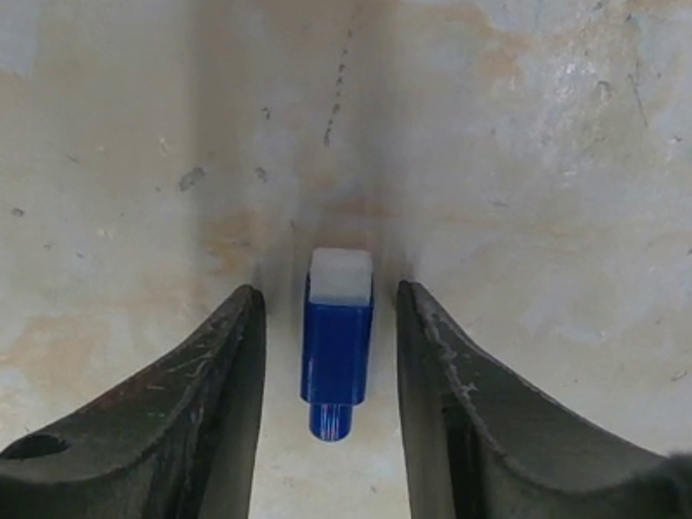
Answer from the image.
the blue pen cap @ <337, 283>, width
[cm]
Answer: 1.2 centimeters
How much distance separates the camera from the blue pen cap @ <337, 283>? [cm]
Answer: 14.3 centimeters
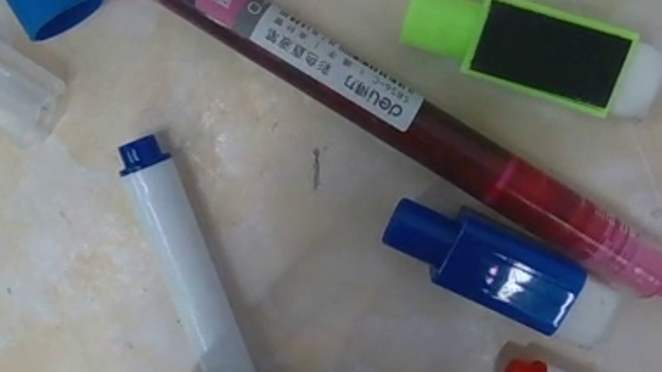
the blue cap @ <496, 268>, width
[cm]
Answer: 1.3 centimeters
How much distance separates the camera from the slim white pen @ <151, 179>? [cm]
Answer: 13.7 centimeters
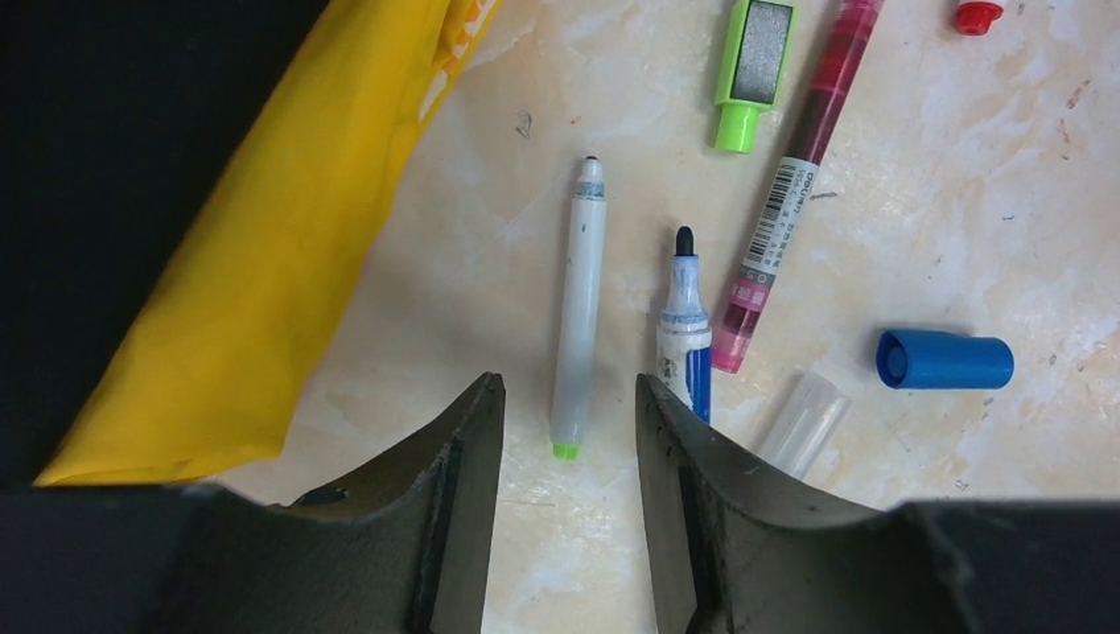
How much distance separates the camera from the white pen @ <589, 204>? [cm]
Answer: 14.5 centimeters
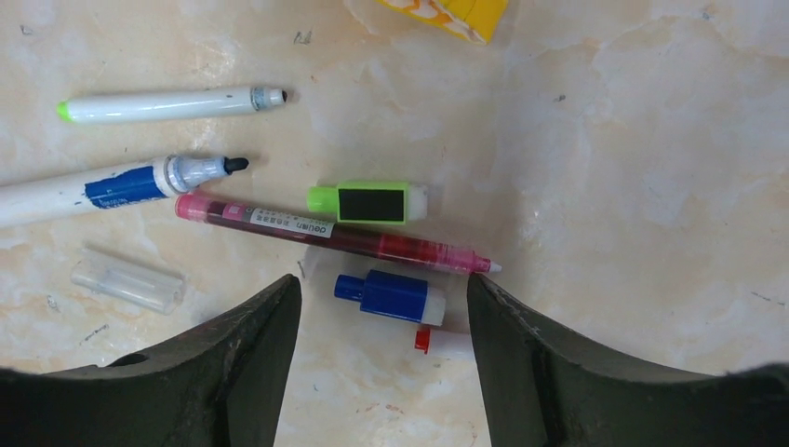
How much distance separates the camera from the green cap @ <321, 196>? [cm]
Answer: 13.9 centimeters
